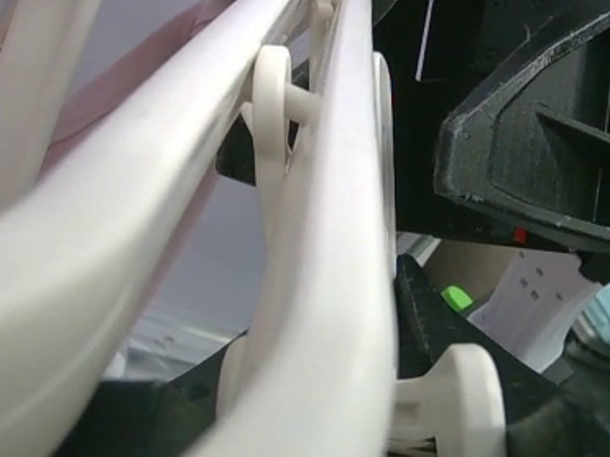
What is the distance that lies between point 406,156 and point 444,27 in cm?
4.9

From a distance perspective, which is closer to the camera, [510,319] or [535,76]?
[535,76]

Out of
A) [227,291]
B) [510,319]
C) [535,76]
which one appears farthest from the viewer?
[227,291]

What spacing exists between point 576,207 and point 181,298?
0.577 meters

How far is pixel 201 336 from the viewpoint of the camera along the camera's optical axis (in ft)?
2.242

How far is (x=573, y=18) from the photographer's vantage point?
13.1 centimetres

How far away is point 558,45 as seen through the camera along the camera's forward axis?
0.401 feet

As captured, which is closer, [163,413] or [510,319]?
[163,413]

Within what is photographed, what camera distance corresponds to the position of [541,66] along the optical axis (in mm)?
117

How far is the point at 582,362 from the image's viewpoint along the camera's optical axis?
3.576 metres

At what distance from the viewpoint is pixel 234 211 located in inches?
24.22

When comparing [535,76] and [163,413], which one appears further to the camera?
[535,76]

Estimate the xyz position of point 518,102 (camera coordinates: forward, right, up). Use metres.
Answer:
(0.112, 0.039, 0.023)

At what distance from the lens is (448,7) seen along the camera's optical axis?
0.201 meters

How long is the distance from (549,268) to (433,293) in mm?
274

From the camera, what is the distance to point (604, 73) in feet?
0.482

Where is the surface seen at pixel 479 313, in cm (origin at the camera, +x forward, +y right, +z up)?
(44.4, 12.2, -5.9)

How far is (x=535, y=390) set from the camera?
0.073m

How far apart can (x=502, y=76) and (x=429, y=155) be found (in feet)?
0.226

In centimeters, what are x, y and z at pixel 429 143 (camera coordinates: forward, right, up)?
(18.3, 3.6, 2.5)

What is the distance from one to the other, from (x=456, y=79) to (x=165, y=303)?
53.2 centimetres

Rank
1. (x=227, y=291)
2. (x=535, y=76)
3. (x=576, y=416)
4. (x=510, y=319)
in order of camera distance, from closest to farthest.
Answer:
(x=576, y=416) < (x=535, y=76) < (x=510, y=319) < (x=227, y=291)
